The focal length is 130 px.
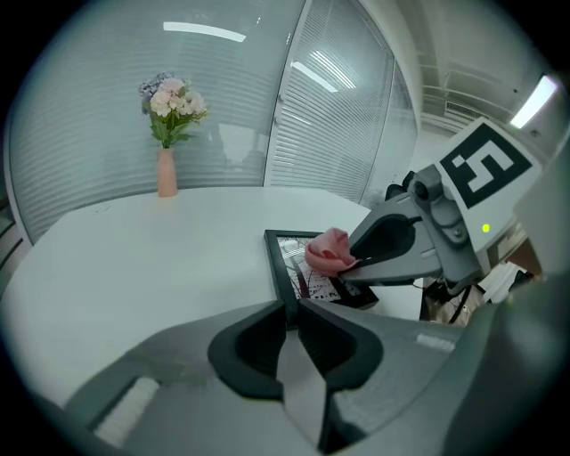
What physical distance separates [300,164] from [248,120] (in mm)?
304

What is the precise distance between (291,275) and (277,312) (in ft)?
0.207

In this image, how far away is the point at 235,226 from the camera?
234 millimetres

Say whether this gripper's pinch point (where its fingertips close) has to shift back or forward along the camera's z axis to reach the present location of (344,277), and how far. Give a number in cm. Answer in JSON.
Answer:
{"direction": "forward", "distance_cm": 2.9}

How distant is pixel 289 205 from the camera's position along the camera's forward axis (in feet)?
1.291

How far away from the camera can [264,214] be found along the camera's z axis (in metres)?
0.306

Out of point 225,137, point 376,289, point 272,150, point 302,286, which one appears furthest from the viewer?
point 272,150

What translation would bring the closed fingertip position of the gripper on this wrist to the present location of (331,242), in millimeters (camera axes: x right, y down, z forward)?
(36, -40, 19)

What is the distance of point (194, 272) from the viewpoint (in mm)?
132

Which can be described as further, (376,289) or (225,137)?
(225,137)

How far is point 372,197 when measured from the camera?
137.9cm

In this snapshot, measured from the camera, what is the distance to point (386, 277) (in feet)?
0.329

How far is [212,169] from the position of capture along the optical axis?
16.12 inches

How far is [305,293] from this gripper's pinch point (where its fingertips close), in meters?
0.029

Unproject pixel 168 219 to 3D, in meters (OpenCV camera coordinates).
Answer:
(-0.223, -0.018, 0.206)

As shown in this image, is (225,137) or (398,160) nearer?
(225,137)

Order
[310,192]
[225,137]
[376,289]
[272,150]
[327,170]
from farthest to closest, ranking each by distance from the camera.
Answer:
[327,170]
[310,192]
[272,150]
[225,137]
[376,289]

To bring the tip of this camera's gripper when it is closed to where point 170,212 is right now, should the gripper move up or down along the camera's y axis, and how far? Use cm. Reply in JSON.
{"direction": "up", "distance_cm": 8.8}

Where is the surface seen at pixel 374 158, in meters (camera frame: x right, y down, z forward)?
(0.793, -0.645, 1.013)

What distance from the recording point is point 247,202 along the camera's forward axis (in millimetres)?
348

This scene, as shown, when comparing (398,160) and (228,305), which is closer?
(228,305)

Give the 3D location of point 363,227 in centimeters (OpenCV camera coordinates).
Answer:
(9.0, -0.2, 14.5)

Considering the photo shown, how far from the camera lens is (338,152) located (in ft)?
2.358

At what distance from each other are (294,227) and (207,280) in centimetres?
18.9

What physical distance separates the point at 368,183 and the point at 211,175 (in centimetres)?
130.5

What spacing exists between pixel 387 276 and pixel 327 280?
71 millimetres

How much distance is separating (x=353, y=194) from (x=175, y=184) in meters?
1.162
